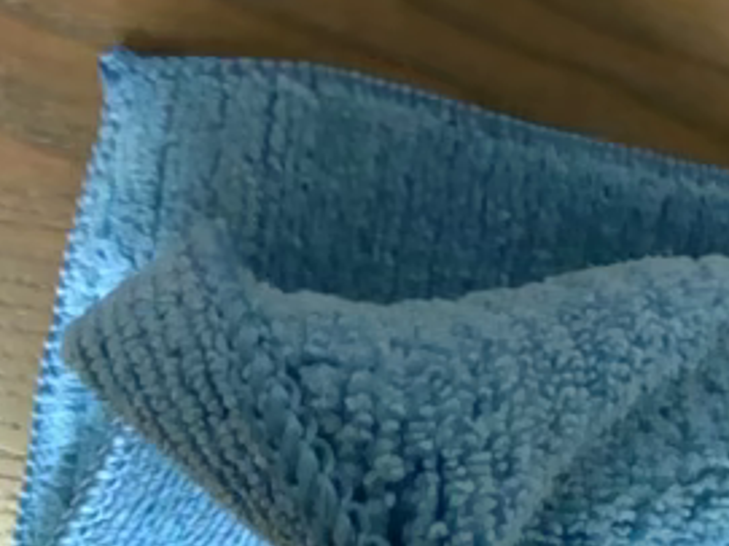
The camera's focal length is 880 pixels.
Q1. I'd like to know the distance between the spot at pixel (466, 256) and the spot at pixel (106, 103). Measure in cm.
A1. 6.8 centimeters

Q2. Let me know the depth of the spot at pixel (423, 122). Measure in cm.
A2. 15.9 centimeters

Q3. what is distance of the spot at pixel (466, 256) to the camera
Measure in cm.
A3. 16.4 centimeters

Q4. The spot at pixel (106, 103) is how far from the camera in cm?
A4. 14.6 centimeters

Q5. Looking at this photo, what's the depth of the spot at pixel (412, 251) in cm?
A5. 16.1 centimeters

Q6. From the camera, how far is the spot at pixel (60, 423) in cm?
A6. 14.7 centimeters

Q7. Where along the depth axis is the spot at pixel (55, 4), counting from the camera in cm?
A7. 14.3 centimeters

